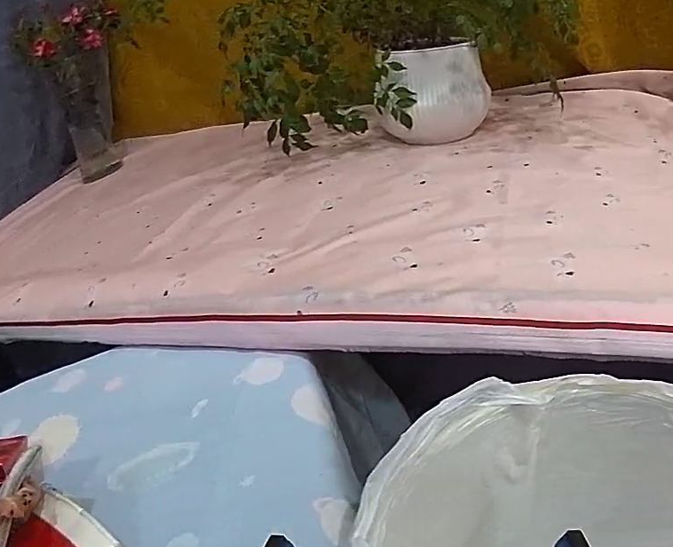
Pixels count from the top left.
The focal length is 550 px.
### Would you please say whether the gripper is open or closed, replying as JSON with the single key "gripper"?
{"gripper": "open"}

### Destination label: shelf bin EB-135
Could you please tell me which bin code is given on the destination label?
EB-135

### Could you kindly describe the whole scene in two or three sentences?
A pale pink cloth with small dark printed motifs and a dark red stripe near its front edge covers a broad raised surface. A leafy green plant in a white pot and a clear vase of reddish-pink flowers stand on it, in front of a mustard-yellow backdrop. Below are a light blue patterned cloth, a round opening lined with whitish plastic, and part of a red and white item at the left edge.

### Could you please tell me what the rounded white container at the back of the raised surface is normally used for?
Holding a growing plant

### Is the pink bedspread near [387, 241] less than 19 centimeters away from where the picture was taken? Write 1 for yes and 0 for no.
0

